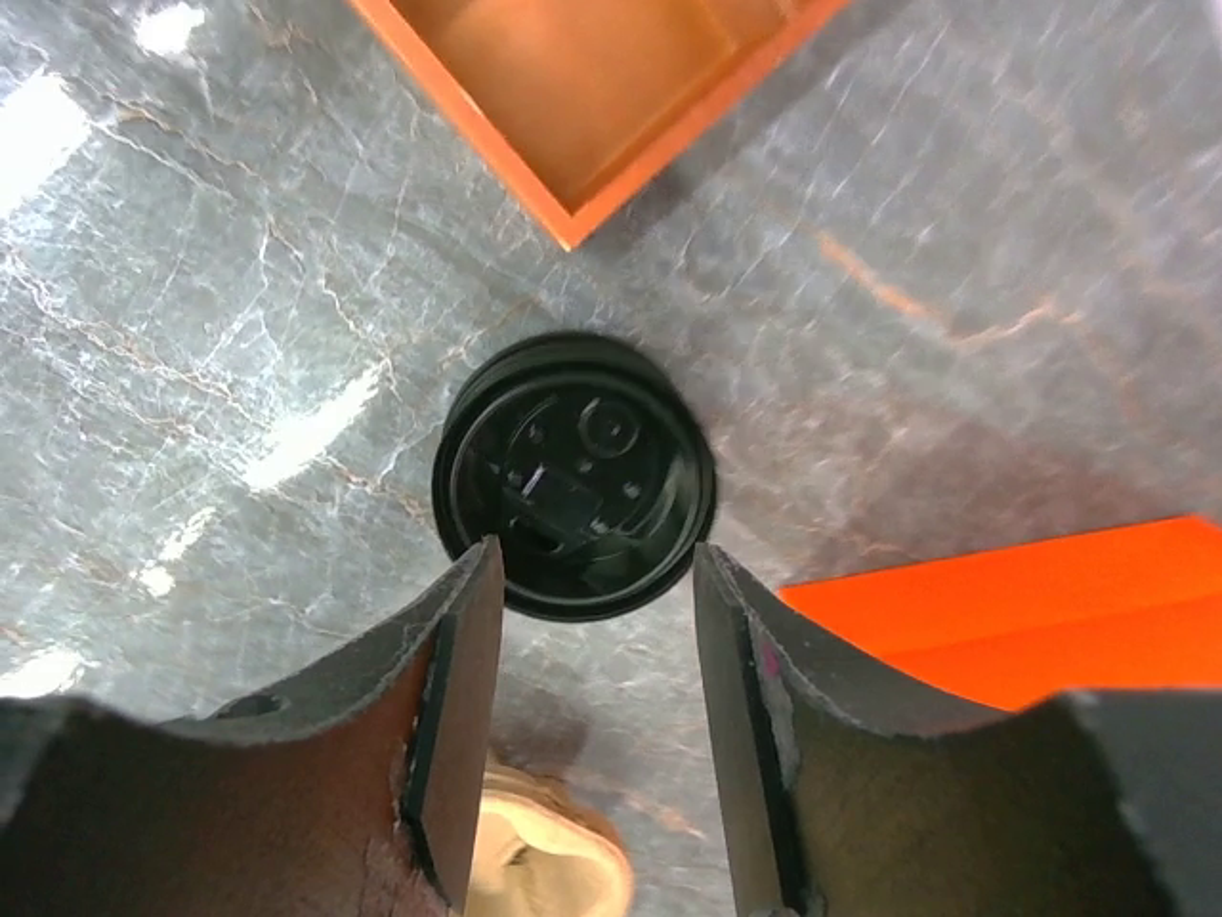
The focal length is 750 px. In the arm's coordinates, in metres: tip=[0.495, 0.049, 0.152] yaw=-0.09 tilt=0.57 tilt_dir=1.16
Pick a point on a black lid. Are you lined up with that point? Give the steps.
Black lid: pixel (575, 457)
Where the gripper would land: (541, 430)
Offset right in the picture: about 0.011 m
Offset up in the picture: about -0.010 m
Picture right, in the arm's axes = (cos(yaw), sin(yaw)) = (cos(-0.09), sin(-0.09)) = (0.996, -0.090)
Picture up, in the arm's axes = (-sin(yaw), cos(yaw)) = (0.090, 0.996)
Move = offset right * picture right + offset up * picture up = 0.011 * (0.996, -0.090) + (-0.010) * (0.090, 0.996) = (0.010, -0.011) m
Goal = tip + move = (0.495, 0.049) + (0.010, -0.011) = (0.505, 0.038) m
Length of the move = sqrt(0.010^2 + (-0.011)^2) = 0.015 m
Lined up (within 0.02 m)? 0.015 < 0.02, so yes
